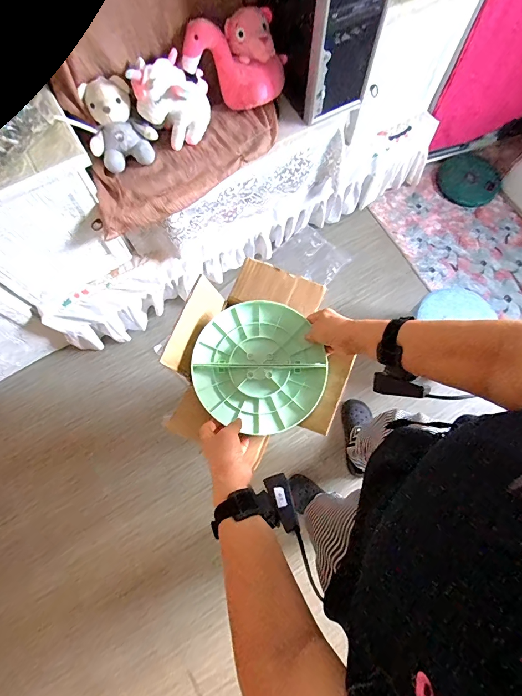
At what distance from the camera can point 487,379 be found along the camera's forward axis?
0.368 meters

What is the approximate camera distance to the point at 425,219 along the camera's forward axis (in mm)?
1616

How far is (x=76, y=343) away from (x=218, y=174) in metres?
0.791

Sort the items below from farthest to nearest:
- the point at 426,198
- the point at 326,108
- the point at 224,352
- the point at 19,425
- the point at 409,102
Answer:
the point at 426,198 → the point at 19,425 → the point at 409,102 → the point at 326,108 → the point at 224,352

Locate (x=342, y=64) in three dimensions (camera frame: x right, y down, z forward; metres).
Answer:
(0.205, -0.713, 0.884)

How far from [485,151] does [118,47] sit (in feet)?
6.441

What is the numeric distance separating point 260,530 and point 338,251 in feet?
4.389

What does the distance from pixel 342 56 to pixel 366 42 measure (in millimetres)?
68

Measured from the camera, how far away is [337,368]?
1.995 feet

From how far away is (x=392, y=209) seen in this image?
161.2cm

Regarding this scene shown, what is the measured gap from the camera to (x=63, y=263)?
1.039 m

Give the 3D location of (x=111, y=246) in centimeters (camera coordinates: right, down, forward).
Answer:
(-45.7, -31.0, 107.3)

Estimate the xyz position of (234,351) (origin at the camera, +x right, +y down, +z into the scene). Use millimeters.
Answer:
(-47, 5, 618)

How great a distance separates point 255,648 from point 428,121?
67.01 inches

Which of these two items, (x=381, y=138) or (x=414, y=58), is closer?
(x=414, y=58)

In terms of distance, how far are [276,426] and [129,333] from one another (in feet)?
3.277

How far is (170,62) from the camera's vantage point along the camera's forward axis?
85.5 cm

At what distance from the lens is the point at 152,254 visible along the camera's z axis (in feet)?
3.858

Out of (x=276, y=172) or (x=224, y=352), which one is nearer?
(x=224, y=352)

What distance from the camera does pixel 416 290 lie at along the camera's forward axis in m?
1.513

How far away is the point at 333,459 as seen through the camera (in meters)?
1.275

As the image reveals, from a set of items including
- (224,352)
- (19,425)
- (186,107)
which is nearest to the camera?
(224,352)

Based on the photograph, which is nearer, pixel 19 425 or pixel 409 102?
pixel 409 102
